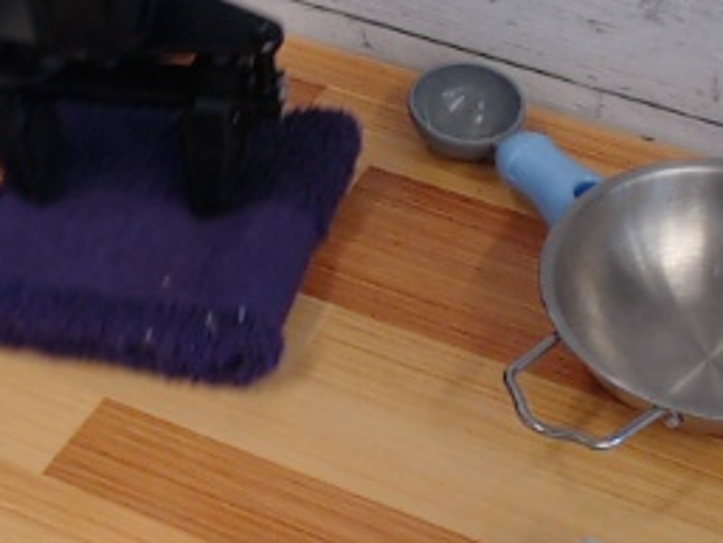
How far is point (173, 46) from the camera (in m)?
0.466
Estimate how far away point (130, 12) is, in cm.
45.8
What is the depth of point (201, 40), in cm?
46.7
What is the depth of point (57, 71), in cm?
48.8
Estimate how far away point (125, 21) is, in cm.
45.9
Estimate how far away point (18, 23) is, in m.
0.474
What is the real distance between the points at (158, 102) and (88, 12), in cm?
4.0
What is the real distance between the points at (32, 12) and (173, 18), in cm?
4.0
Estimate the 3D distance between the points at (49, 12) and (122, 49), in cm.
2.2
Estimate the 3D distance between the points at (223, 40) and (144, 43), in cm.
2.2
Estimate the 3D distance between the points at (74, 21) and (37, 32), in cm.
1.4
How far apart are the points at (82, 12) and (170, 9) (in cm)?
2.8
